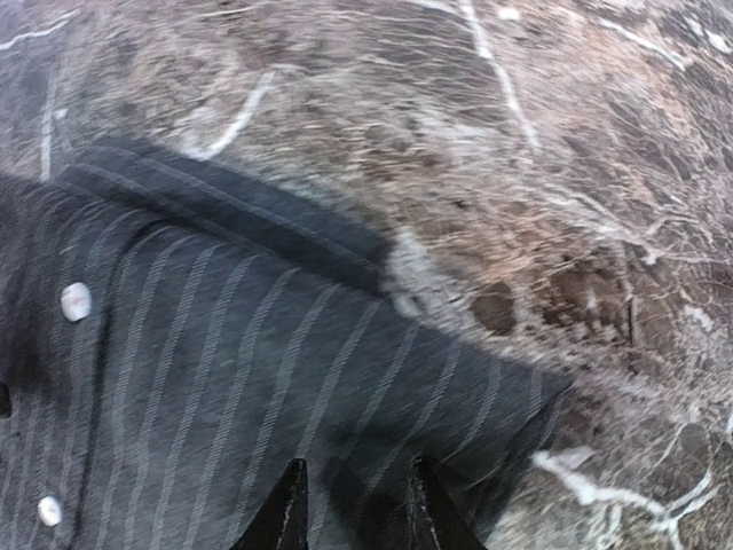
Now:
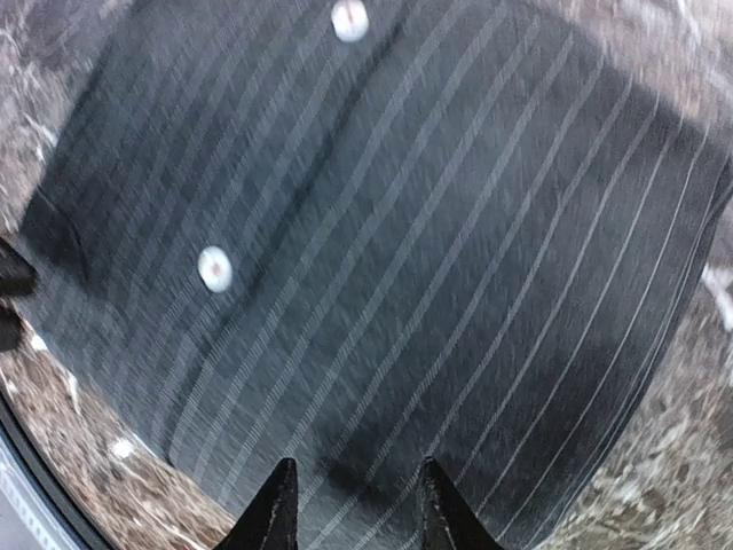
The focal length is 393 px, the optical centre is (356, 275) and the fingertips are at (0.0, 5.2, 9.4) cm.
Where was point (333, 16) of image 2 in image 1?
[63, 304]
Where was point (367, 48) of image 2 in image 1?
[95, 322]
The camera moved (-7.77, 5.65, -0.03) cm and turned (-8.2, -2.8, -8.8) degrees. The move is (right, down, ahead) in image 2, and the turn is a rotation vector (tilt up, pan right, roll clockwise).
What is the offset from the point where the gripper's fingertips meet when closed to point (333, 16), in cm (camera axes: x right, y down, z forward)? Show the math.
Same point in image 1: (63, 304)
Lens distortion: too large to triangulate
Depth ~ 10.4 cm
Right of the camera ~ -0.7 cm
Down from the camera ~ -8.1 cm
Offset = (right, down, depth) - fingertips = (-0.7, -8.1, 10.4) - (0.0, 5.2, 9.4) = (-0.7, -13.3, 1.0) cm
Would the fingertips close on that exact spot? no
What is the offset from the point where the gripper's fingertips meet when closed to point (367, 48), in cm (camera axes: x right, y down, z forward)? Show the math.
Same point in image 1: (95, 322)
Lens distortion: too large to triangulate
Depth ~ 10.4 cm
Right of the camera ~ 0.3 cm
Down from the camera ~ -6.8 cm
Offset = (right, down, depth) - fingertips = (0.3, -6.8, 10.4) - (0.0, 5.2, 9.4) = (0.3, -12.0, 1.0) cm
Would the fingertips close on that exact spot? no
